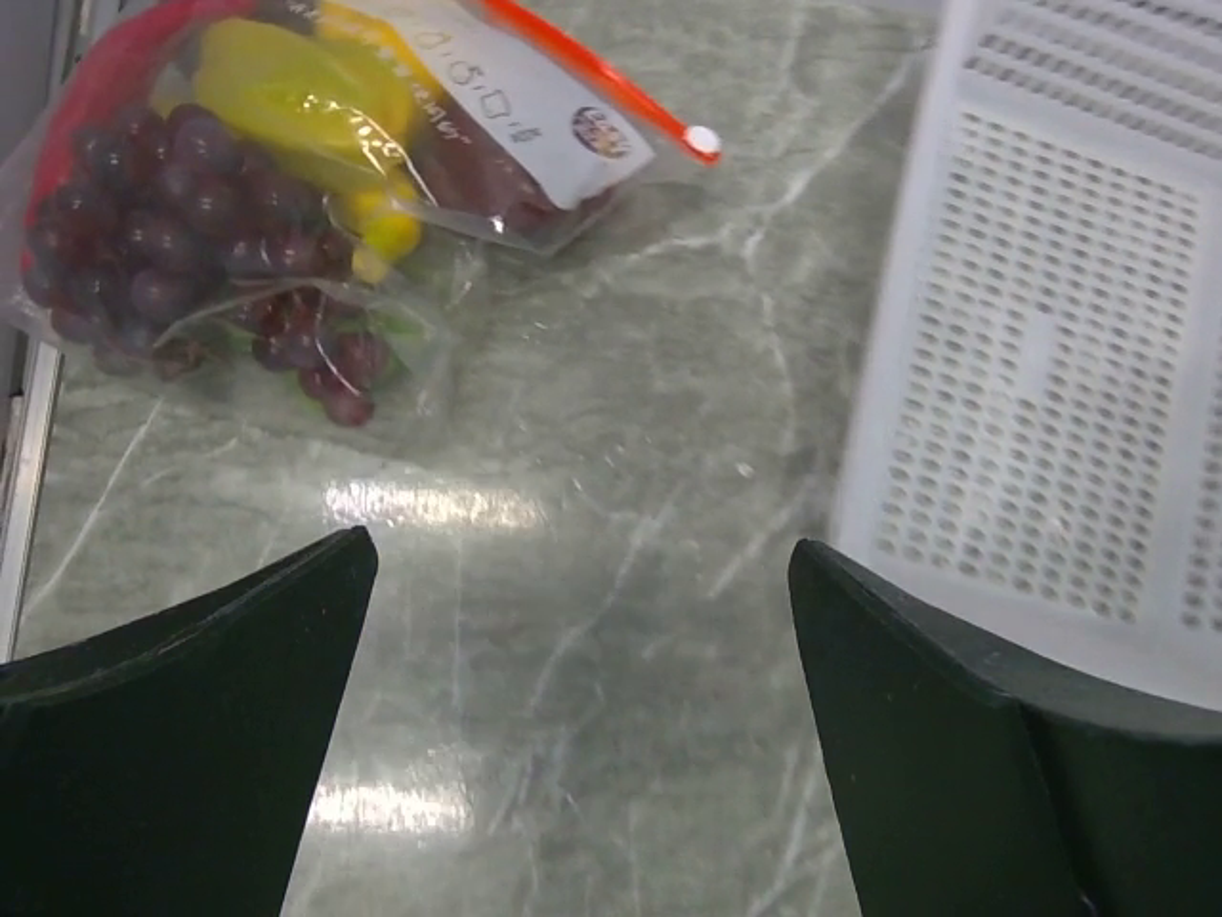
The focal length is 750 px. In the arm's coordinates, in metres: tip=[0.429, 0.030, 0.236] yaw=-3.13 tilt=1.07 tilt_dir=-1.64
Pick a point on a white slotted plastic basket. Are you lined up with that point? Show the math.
White slotted plastic basket: at (1033, 486)
Going straight down, the gripper lands at: (528, 580)
Offset right in the picture ~ 0.269 m
Offset up in the picture ~ 0.054 m
Picture right, in the arm's axes = (cos(yaw), sin(yaw)) = (cos(-3.13), sin(-3.13)) = (-1.000, -0.012)
Picture up, in the arm's axes = (-sin(yaw), cos(yaw)) = (0.012, -1.000)
Move = offset right * picture right + offset up * picture up = 0.269 * (-1.000, -0.012) + 0.054 * (0.012, -1.000) = (-0.268, -0.057) m
Goal = tip + move = (0.429, 0.030) + (-0.268, -0.057) = (0.161, -0.027) m
Length of the move = sqrt((-0.268)**2 + (-0.057)**2) = 0.274 m
Lined up (within 0.02 m)? 0.274 >= 0.02, so no
